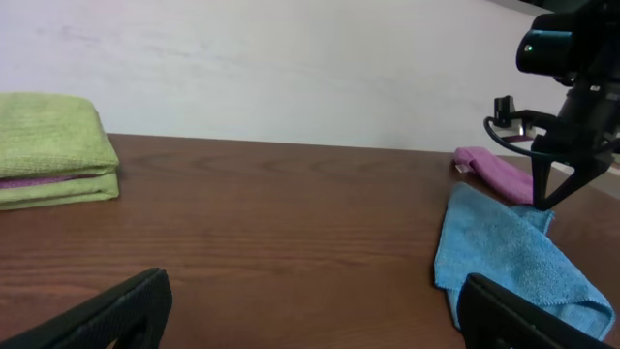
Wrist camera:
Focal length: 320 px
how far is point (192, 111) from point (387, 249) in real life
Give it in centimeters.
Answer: 43.5 centimeters
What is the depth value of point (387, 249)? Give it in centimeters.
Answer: Roughly 41.8 centimeters from the viewpoint.
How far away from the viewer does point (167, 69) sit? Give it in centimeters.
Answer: About 55.7 centimeters from the camera.
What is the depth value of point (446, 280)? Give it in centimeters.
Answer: About 36.7 centimeters.
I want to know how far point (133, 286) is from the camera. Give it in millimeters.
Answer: 78 millimeters or so.
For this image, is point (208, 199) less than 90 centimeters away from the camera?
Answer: yes
